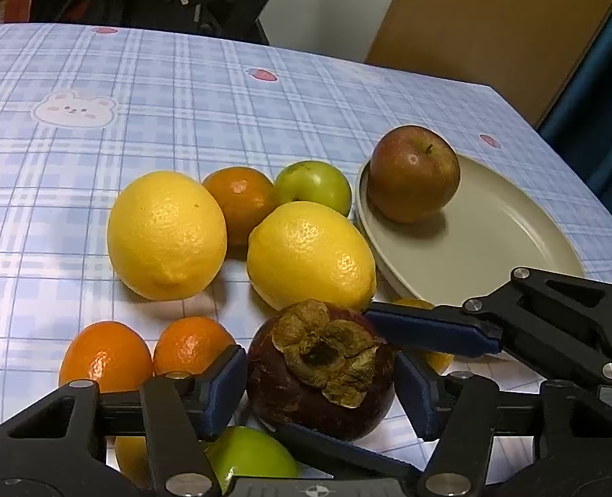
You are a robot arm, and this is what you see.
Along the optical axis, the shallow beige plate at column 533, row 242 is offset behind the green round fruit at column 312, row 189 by 3.7 inches.
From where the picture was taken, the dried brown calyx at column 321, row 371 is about 5.5 inches away.
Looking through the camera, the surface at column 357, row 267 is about 7.7 inches away.
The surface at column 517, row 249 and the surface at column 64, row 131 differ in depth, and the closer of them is the surface at column 64, row 131.
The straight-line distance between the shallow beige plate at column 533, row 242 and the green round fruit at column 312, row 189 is 8.1 inches.
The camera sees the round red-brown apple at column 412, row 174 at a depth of 10.2 inches.
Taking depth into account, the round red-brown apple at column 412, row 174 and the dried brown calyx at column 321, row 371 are 6.3 inches apart.
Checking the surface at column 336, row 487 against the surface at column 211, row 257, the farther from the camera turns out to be the surface at column 211, row 257.
